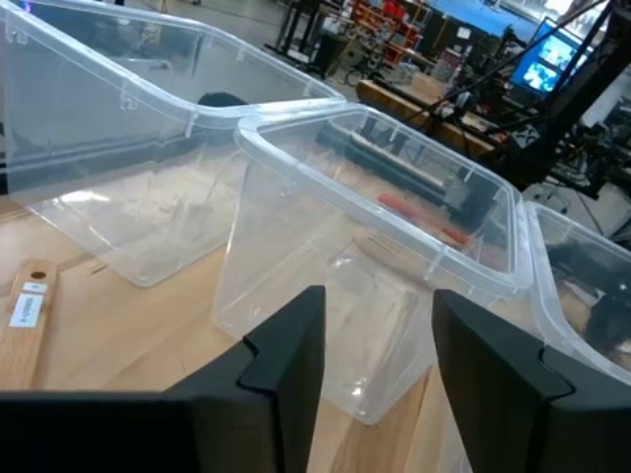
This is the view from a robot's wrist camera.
[INFO] extra camera distance the spot at (126, 331) compared to the spot at (525, 443): 23.1 cm
[INFO] distance from the spot at (155, 135) to the spot at (464, 268): 19.3 cm
[INFO] distance from camera to the spot at (71, 301): 29.8 cm
[INFO] depth gap the spot at (155, 135) vs the spot at (464, 268): 7.0 cm
[INFO] measured depth of the spot at (476, 108): 258.5 cm
[INFO] the spot at (525, 443) distance from the spot at (257, 304): 23.4 cm
[INFO] measured depth of the spot at (257, 304): 28.4 cm
